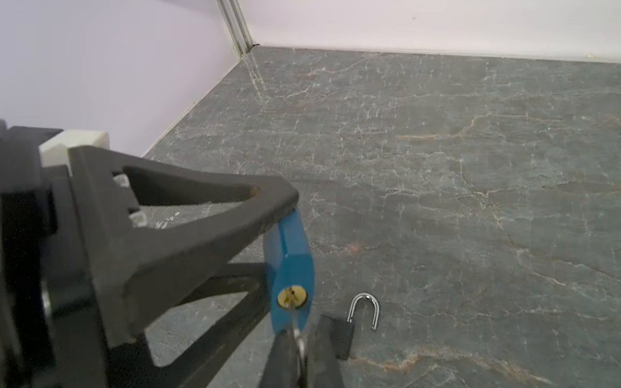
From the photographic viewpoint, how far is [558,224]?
0.362 m

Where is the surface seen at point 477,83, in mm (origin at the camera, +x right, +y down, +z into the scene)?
(239, -152, 514)

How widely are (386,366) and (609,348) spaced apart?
6.53 inches

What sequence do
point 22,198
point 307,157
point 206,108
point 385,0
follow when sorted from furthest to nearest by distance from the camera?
1. point 206,108
2. point 385,0
3. point 307,157
4. point 22,198

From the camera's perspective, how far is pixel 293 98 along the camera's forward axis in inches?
24.03

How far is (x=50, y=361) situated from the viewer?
0.284 feet

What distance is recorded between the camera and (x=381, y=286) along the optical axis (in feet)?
1.215

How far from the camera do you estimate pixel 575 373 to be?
0.962 ft

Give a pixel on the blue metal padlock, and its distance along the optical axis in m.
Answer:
[292,274], 0.130 m

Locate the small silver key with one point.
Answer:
[299,338]

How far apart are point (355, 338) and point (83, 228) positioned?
0.296m

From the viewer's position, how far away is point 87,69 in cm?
55.6

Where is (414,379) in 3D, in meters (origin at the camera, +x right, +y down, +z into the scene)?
(0.083, 0.137, 0.317)

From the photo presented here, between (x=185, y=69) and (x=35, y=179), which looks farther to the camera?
(x=185, y=69)

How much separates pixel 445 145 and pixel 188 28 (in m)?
0.547

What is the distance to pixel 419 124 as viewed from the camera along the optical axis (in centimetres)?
49.3

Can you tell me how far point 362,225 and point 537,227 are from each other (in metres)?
0.169

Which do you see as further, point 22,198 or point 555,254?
point 555,254

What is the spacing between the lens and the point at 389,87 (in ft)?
1.843
